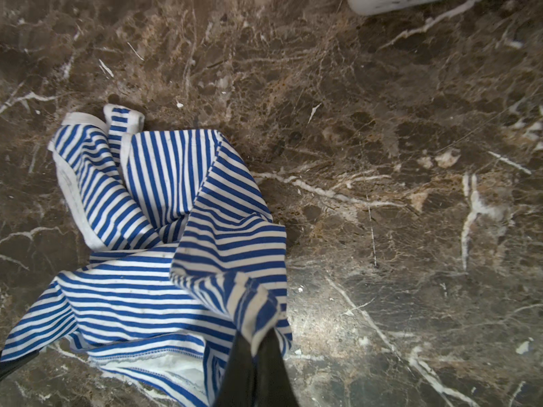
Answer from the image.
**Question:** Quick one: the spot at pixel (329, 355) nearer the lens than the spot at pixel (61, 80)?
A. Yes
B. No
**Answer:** A

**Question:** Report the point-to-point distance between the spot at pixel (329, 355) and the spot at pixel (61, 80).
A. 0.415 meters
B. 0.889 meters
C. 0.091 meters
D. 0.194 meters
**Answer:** A

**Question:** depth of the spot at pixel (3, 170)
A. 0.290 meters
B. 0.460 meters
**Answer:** A

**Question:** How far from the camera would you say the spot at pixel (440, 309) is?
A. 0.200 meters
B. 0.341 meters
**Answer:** A

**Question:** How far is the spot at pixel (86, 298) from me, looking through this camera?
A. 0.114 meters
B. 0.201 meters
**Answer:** B

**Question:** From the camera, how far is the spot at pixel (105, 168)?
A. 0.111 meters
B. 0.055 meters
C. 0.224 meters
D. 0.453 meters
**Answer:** C

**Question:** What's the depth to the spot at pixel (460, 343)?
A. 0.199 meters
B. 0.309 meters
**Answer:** A

